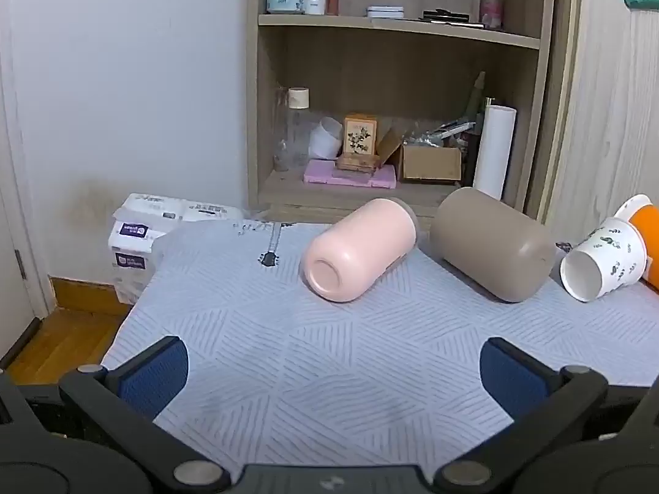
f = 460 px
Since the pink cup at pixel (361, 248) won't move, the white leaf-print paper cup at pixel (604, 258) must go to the left in the image to meet it.
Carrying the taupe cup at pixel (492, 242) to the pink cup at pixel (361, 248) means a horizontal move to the left in the frame.
